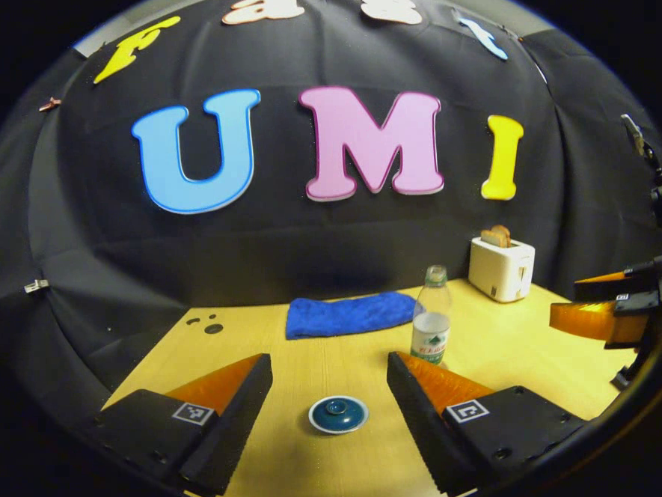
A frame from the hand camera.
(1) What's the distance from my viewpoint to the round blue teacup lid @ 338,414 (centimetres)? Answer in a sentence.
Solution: From the viewpoint of this photo, the round blue teacup lid @ 338,414 is 23.8 centimetres away.
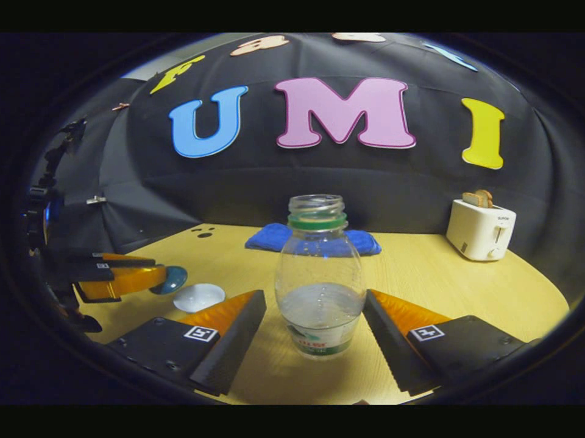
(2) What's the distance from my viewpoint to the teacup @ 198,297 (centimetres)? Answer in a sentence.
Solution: From the viewpoint of this photo, the teacup @ 198,297 is 25.0 centimetres away.
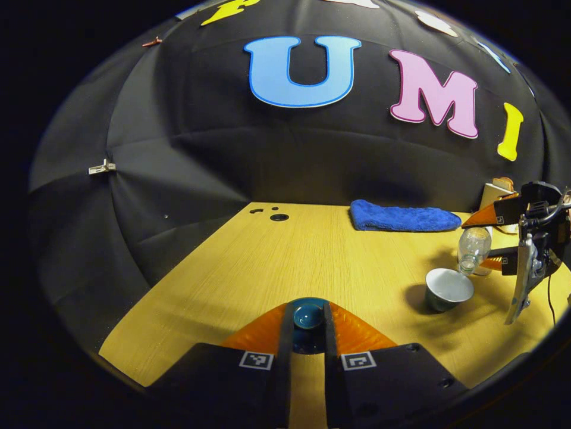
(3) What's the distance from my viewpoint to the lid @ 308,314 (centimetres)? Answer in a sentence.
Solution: From the viewpoint of this photo, the lid @ 308,314 is 12.0 centimetres away.
